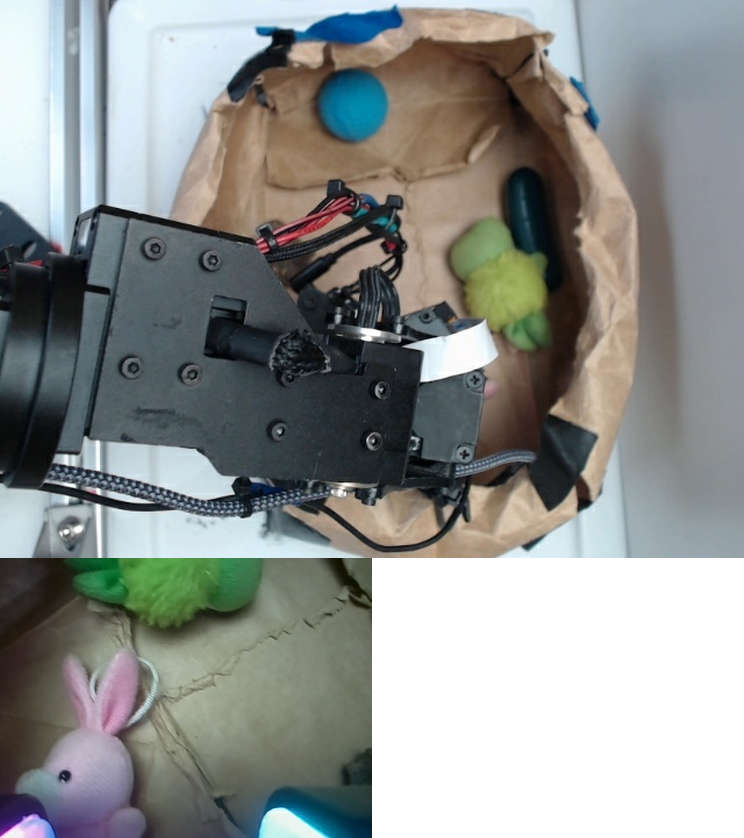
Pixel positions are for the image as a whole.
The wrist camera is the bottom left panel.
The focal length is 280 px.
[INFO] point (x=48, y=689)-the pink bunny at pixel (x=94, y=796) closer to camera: The pink bunny at pixel (x=94, y=796)
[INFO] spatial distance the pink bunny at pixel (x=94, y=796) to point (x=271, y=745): 79 mm
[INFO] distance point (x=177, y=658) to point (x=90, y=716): 47 mm
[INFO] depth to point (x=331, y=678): 136 mm
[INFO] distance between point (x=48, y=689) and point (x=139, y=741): 48 mm
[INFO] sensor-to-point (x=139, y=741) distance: 122 mm
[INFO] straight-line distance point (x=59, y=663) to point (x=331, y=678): 125 mm
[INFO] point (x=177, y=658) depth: 131 mm
